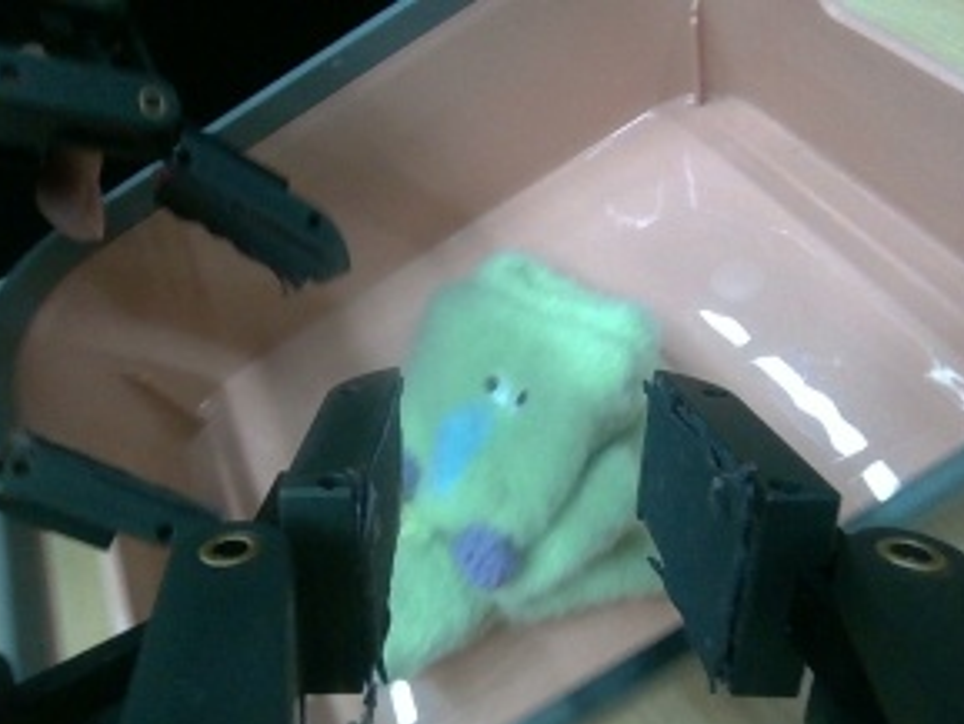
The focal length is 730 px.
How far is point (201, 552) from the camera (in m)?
0.07
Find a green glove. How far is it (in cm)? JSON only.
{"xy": [518, 438], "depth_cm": 17.9}
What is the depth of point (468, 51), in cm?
22.8
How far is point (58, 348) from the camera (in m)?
0.23
